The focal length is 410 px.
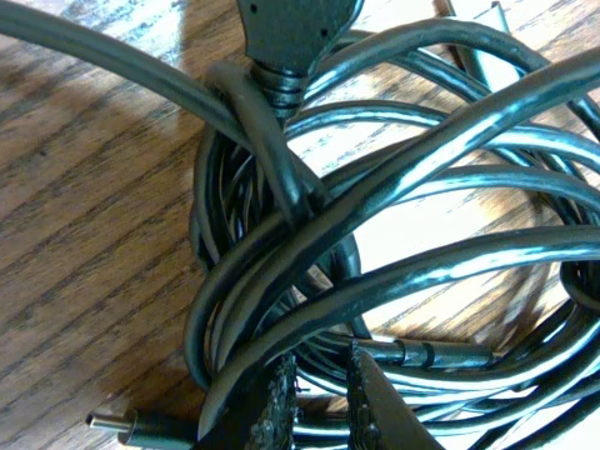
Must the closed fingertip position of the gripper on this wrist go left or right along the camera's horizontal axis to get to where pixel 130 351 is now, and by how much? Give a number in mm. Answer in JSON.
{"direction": "left", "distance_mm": 41}

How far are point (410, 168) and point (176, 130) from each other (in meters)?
0.046

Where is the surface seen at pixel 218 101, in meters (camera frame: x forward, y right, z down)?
(0.066, -0.013, -0.020)

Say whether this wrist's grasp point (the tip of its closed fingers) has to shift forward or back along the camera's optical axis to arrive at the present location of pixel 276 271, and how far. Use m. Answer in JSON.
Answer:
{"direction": "back", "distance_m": 0.030}

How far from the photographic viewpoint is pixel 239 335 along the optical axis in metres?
0.070

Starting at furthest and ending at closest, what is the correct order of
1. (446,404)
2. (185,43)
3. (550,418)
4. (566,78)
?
(550,418) → (446,404) → (185,43) → (566,78)

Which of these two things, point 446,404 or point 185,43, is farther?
point 446,404

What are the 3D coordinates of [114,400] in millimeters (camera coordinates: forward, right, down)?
(90, -40, 38)

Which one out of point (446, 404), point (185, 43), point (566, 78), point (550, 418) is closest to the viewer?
point (566, 78)

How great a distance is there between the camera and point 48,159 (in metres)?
0.074

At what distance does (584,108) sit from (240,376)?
3.81 inches

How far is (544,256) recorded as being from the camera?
0.060 m

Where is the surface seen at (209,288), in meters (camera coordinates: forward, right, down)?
(0.074, -0.016, 0.011)

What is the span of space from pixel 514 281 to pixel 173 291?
97 millimetres

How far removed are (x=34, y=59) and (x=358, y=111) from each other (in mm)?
59

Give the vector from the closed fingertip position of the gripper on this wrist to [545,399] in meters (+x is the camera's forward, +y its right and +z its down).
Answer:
(0.014, 0.064, 0.015)

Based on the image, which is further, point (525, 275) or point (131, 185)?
point (525, 275)

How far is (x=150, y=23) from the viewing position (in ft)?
0.241

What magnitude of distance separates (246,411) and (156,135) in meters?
0.052

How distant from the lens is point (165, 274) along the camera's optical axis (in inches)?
3.39

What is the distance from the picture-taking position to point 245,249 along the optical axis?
71 millimetres

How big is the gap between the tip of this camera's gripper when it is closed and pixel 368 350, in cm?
1.3

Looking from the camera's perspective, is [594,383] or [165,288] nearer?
[165,288]

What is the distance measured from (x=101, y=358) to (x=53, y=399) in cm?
1.3

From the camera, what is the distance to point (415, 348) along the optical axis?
4.10 inches

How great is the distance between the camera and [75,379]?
8.6cm

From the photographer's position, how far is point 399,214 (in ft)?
0.328
